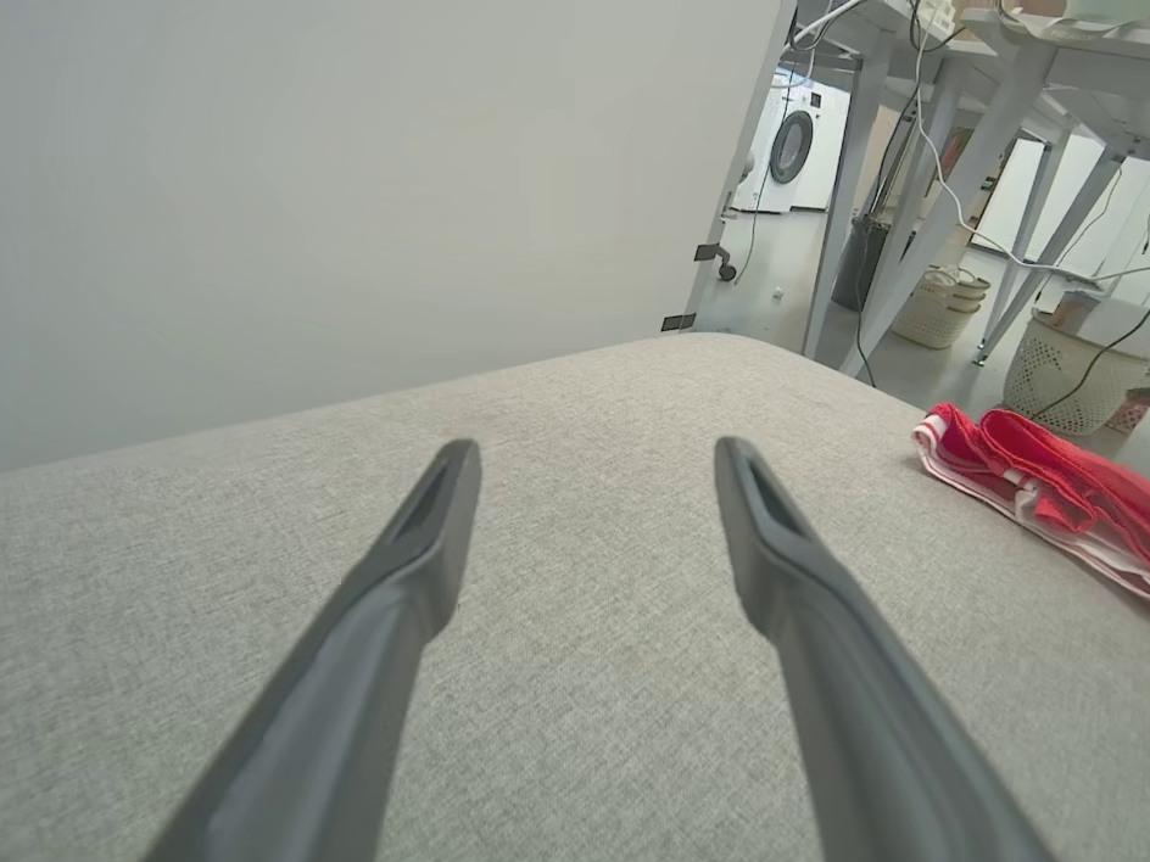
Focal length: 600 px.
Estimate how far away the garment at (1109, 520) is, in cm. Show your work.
Physical size ≈ 5.5 cm
Endpoints: (1084, 561), (1137, 475)
Apparent size = √((1137 - 1084)² + (561 - 475)²) = 101 px
Distance = focal length · physical size / apparent size = 600 · 5.5 / 101 = 32.7 cm
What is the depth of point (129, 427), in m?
0.424
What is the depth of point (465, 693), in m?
0.165
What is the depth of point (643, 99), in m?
0.565
